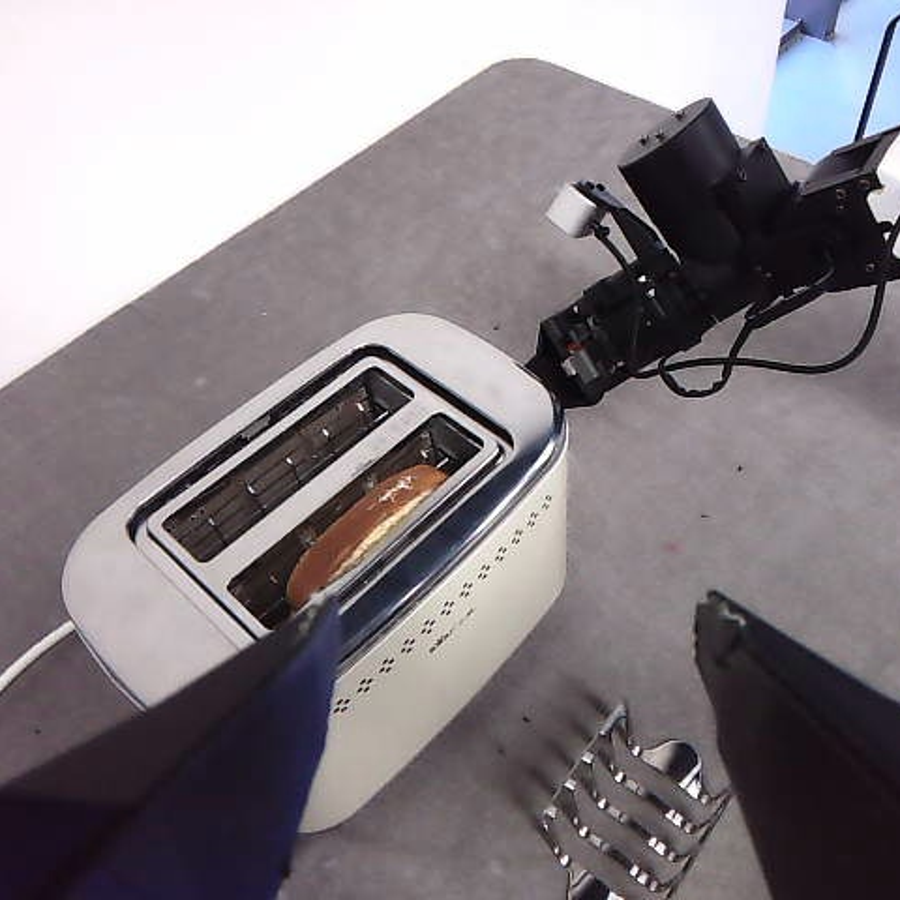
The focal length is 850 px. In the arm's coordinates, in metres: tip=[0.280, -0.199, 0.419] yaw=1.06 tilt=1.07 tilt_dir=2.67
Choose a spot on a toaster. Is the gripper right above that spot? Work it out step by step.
Toaster: pixel (175, 576)
Spot straight below the gripper: below the image
Offset right in the image ≈ -0.179 m
Offset up in the image ≈ 0.152 m
Image right, in the arm's axes = (cos(yaw), sin(yaw)) = (cos(1.06), sin(1.06)) = (0.489, 0.872)
Image up, in the arm's axes = (-sin(yaw), cos(yaw)) = (-0.872, 0.489)
Move = offset right * image right + offset up * image up = -0.179 * (0.489, 0.872) + 0.152 * (-0.872, 0.489) = (-0.220, -0.082) m
New position = tip + move = (0.280, -0.199) + (-0.220, -0.082) = (0.060, -0.281) m
Length of the move = sqrt((-0.220)^2 + (-0.082)^2) = 0.235 m
Lined up (within 0.02 m)? 0.235 >= 0.02, so no
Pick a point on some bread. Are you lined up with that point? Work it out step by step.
Bread: pixel (349, 539)
Spot straight below the gripper: below the image
Offset right in the image ≈ -0.098 m
Offset up in the image ≈ 0.169 m
Image right, in the arm's axes = (cos(yaw), sin(yaw)) = (cos(1.06), sin(1.06)) = (0.489, 0.872)
Image up, in the arm's axes = (-sin(yaw), cos(yaw)) = (-0.872, 0.489)
Move = offset right * image right + offset up * image up = -0.098 * (0.489, 0.872) + 0.169 * (-0.872, 0.489) = (-0.195, -0.003) m
New position = tip + move = (0.280, -0.199) + (-0.195, -0.003) = (0.085, -0.202) m
Length of the move = sqrt((-0.195)^2 + (-0.003)^2) = 0.195 m
Lined up (within 0.02 m)? 0.195 >= 0.02, so no
